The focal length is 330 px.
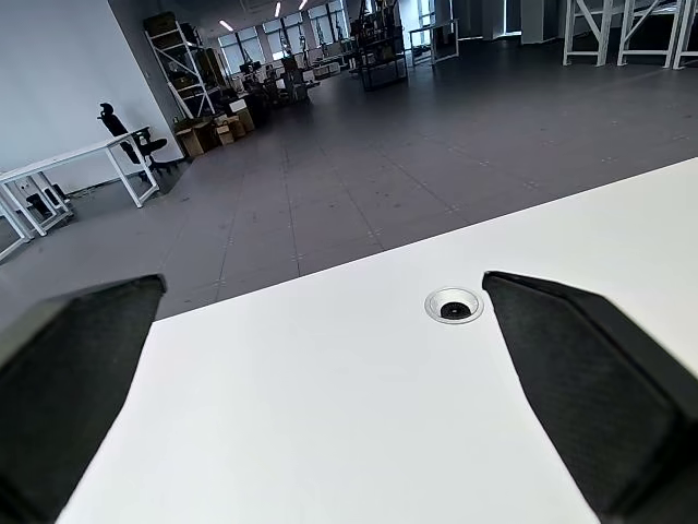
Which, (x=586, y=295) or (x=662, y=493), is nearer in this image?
(x=662, y=493)

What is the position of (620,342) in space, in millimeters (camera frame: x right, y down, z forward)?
(45, 11, 54)

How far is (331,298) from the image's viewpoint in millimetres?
449

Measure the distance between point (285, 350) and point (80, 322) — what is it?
34.3cm

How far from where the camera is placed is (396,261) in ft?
1.58

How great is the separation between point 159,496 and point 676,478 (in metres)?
0.37

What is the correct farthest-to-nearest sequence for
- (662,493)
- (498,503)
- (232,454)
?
(232,454), (498,503), (662,493)

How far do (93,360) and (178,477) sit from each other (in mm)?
306

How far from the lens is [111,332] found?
2.96 inches

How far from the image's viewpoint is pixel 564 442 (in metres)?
0.07

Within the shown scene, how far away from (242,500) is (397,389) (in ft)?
0.53

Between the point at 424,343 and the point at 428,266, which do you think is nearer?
the point at 424,343

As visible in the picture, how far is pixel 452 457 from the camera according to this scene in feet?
0.85

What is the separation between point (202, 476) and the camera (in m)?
0.30

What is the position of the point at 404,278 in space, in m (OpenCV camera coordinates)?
(0.075, 0.001, 0.446)

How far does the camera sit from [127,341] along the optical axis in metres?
0.08

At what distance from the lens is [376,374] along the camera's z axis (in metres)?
0.34

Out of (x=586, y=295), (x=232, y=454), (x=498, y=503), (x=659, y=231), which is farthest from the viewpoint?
(x=659, y=231)

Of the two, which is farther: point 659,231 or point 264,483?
point 659,231

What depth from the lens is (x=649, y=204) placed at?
1.460 feet

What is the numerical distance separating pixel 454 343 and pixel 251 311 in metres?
0.28

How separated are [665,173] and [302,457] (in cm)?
64.1

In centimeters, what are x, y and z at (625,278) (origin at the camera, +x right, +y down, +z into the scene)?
(29.9, 0.1, 35.7)
